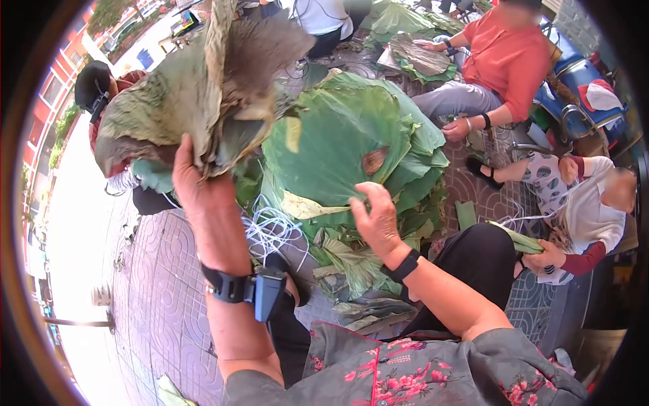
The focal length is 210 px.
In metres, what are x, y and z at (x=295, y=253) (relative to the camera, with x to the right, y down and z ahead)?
(-0.162, 0.198, 0.814)

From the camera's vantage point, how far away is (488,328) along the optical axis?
0.704 feet

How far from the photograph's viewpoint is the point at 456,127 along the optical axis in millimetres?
617

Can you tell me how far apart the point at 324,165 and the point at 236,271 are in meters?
0.332

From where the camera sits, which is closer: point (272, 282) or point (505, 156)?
point (272, 282)

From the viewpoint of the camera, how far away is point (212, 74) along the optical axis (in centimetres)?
14.4

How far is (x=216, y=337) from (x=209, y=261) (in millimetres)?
122

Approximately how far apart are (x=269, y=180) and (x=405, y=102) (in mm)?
587

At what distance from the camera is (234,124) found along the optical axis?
0.201m

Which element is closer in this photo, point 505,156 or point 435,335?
point 435,335

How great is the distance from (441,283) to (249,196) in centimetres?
80.5

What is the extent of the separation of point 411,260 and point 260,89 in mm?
328

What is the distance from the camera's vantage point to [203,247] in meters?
0.197

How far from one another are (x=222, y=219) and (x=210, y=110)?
4.86 inches

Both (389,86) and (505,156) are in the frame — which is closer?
(389,86)

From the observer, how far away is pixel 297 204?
530mm

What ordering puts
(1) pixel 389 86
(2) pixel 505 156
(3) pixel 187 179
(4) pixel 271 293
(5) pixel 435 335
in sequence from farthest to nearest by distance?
(2) pixel 505 156, (1) pixel 389 86, (5) pixel 435 335, (4) pixel 271 293, (3) pixel 187 179

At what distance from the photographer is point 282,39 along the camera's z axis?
7.59 inches

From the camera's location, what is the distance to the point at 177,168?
187 millimetres

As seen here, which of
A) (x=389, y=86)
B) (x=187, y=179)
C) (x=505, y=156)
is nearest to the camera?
(x=187, y=179)

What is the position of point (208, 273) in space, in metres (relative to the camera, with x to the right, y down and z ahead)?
(-0.150, 0.081, 0.203)

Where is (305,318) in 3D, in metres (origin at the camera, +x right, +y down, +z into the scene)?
(-0.124, 0.466, 0.755)

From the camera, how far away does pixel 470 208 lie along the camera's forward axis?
31.30 inches
